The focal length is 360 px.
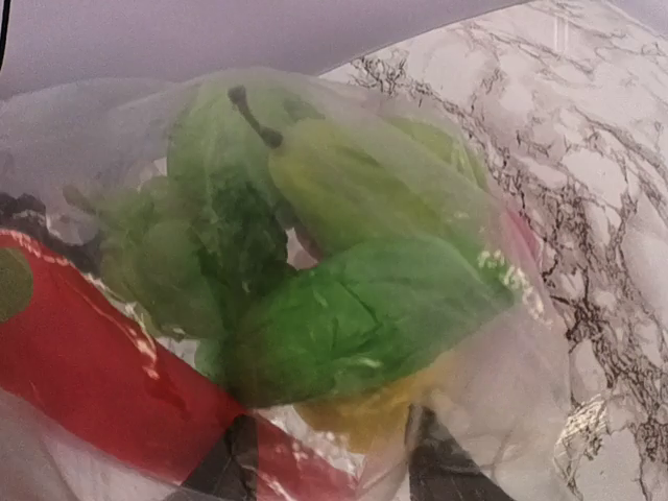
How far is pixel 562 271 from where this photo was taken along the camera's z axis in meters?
0.192

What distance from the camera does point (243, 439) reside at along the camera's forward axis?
81 mm

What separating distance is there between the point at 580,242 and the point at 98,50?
0.550 meters

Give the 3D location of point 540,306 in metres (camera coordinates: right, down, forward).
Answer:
(0.129, 0.035, 0.188)

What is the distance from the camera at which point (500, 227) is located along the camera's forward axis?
221mm

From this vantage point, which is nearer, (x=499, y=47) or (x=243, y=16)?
(x=499, y=47)

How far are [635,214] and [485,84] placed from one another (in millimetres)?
180

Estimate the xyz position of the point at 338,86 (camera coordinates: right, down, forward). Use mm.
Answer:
(15, -175, 364)

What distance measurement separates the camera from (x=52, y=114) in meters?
0.377

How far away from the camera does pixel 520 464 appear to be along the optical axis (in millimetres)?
150

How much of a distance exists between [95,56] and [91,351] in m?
0.472

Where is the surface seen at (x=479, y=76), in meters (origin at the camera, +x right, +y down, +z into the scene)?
(0.148, -0.164, 0.297)

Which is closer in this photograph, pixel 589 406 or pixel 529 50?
pixel 589 406

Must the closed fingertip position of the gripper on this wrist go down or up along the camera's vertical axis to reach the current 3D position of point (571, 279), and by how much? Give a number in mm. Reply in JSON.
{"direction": "up", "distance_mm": 32}

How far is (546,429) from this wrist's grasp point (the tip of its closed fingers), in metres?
0.142

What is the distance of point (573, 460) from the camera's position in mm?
138

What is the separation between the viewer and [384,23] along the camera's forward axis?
0.417 meters

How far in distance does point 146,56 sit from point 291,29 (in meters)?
0.193

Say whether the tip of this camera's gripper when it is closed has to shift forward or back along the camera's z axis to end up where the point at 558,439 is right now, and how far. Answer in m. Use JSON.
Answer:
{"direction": "forward", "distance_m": 0.054}

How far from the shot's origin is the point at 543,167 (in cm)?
22.9

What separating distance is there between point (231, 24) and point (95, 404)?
45.1 centimetres

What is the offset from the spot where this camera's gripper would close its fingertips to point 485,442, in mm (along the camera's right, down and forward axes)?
(87, 55, 71)

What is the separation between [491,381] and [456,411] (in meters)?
0.026

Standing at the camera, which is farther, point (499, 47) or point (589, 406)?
point (499, 47)

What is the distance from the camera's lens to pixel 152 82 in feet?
1.358

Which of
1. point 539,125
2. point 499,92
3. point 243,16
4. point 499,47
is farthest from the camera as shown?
point 243,16

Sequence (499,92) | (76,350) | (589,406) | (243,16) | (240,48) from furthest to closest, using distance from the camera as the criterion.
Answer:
1. (240,48)
2. (243,16)
3. (499,92)
4. (589,406)
5. (76,350)
